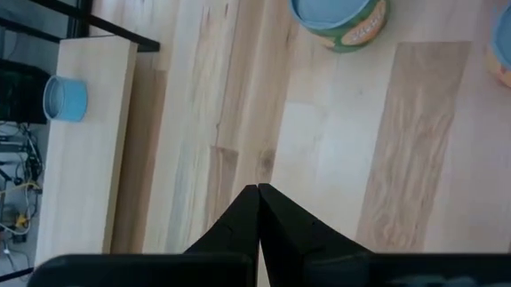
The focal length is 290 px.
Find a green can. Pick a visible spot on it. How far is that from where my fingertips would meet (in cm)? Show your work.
Where the fingertips would meet: pixel (256, 197), depth ≈ 11.0 cm
Green can: pixel (342, 11), depth ≈ 19.9 cm
Ahead = object depth - fingertip depth = 19.9 - 11.0 = 8.9 cm
Right of the fingertips ≈ 6.9 cm
Down from the fingertips ≈ -11.4 cm
Distance = √(ahead² + right² + down²) = √(8.9² + 6.9² + (-11.4)²) = 16.0 cm
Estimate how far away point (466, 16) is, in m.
0.203
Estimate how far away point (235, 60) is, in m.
0.320
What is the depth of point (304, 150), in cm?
27.1
